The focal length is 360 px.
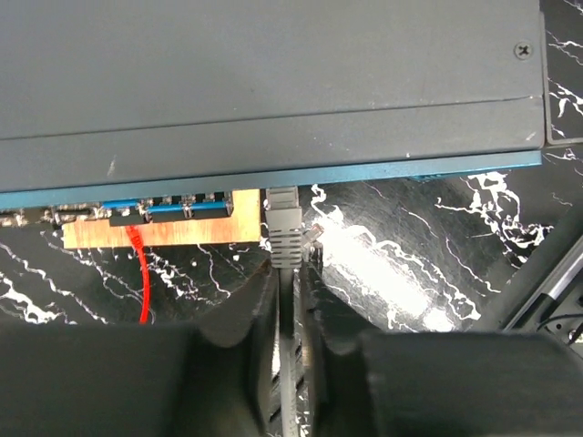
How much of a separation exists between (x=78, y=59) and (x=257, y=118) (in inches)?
2.20

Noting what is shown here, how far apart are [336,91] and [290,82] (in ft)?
0.05

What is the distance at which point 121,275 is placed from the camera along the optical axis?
0.41 m

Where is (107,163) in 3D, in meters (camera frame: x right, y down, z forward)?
(-0.056, -0.018, 0.106)

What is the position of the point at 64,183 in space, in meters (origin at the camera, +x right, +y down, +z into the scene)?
(-0.069, -0.012, 0.106)

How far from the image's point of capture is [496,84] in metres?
0.11

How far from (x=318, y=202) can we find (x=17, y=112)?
1.059ft

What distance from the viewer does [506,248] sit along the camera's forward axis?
406mm

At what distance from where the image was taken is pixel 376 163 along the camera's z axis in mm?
109

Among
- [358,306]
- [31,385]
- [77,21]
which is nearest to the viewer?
[31,385]

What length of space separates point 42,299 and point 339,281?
345 mm

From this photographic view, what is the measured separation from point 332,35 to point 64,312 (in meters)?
0.44

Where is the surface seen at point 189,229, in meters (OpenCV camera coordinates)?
(-0.116, 0.009, 0.395)

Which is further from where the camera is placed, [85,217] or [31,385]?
[85,217]

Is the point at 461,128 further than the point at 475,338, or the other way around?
the point at 461,128

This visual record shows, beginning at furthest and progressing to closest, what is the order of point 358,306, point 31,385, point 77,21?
point 358,306, point 77,21, point 31,385

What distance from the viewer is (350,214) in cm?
40.7

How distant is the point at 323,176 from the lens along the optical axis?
10.9 centimetres

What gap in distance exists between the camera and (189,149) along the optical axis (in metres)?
0.11

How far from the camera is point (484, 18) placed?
107 mm

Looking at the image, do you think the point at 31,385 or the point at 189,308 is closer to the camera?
the point at 31,385

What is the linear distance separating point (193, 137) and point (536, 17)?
0.363 ft

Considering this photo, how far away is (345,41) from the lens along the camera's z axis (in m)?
0.11
